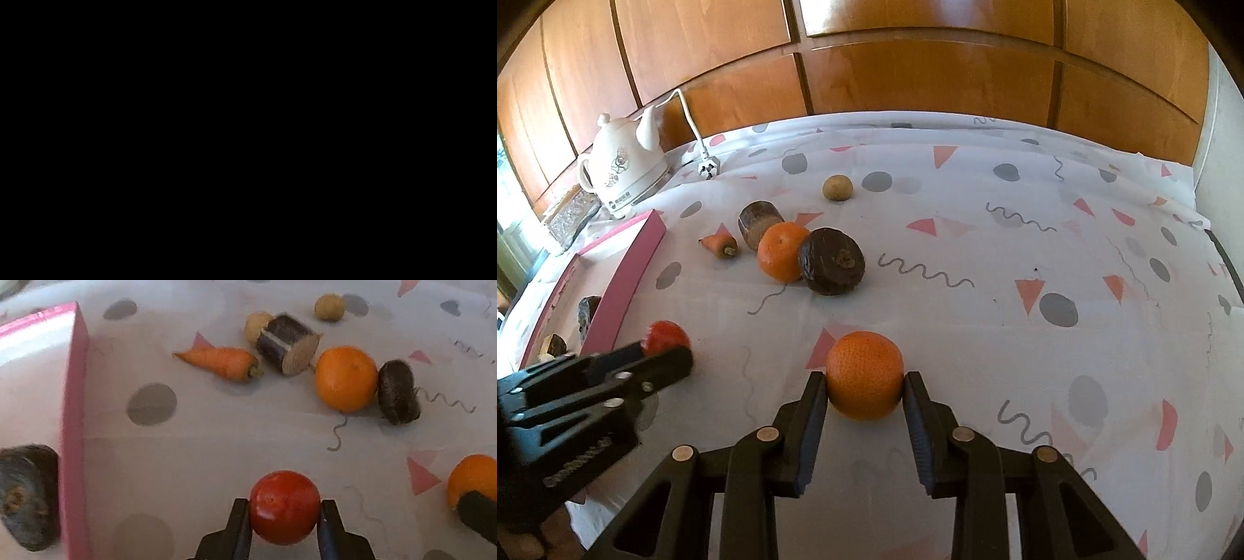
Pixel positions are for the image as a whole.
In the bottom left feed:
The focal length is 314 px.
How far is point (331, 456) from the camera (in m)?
0.17
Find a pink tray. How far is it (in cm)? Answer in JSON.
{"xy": [75, 397], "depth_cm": 14.7}
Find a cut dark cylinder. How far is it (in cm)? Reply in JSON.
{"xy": [287, 344], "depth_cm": 18.5}
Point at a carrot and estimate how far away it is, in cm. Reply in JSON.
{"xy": [220, 362], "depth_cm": 18.7}
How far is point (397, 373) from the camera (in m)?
0.18
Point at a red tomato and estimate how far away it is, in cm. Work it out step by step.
Location: (283, 506)
Opposite edges: (285, 470), (285, 545)
Size in the image = 545 − 470 = 75 px
Actual size ≈ 2.8 cm
Distance from the camera = focal length × actual size ÷ size in the image = 314 × 2.8 ÷ 75 = 11.7 cm
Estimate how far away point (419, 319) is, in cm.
29.3
